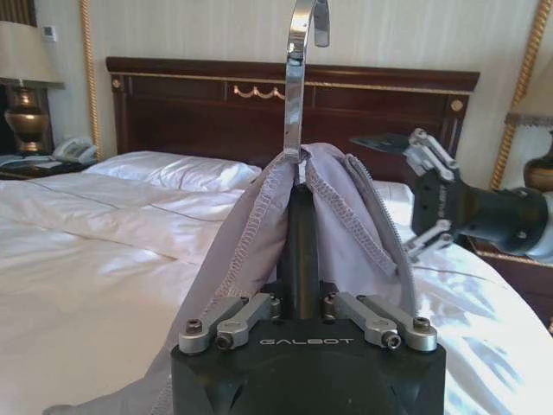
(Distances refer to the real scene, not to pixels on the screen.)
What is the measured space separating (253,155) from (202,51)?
24.81 inches

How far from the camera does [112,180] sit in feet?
4.79

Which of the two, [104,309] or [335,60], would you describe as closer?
[104,309]

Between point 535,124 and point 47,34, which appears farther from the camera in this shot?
point 47,34

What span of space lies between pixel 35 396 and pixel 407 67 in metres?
1.73

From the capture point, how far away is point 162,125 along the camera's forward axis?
2000mm

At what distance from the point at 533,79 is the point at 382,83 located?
61.9cm

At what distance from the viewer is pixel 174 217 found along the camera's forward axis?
103.8 centimetres

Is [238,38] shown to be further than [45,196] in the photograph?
Yes

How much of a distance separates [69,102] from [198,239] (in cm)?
189.5

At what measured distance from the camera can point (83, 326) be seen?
62.3 cm

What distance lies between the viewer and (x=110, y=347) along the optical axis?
1.902 ft

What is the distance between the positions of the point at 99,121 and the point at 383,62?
1746 millimetres

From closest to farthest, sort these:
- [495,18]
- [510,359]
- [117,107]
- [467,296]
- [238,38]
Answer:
[510,359]
[467,296]
[495,18]
[238,38]
[117,107]

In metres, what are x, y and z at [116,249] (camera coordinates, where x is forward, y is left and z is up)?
(0.910, 0.433, -0.102)

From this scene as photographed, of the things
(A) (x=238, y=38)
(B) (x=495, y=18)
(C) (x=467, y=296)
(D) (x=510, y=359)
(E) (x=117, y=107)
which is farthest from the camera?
(E) (x=117, y=107)

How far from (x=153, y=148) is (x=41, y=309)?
1.54 metres

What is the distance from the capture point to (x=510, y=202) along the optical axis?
1.075ft

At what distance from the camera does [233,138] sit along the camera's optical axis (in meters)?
1.89

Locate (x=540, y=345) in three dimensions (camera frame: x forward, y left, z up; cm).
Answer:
(66.8, -52.0, -26.5)

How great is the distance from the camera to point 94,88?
2125mm

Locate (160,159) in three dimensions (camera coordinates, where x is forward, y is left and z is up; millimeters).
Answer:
(1843, 636, 282)

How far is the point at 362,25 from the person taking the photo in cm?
159.4
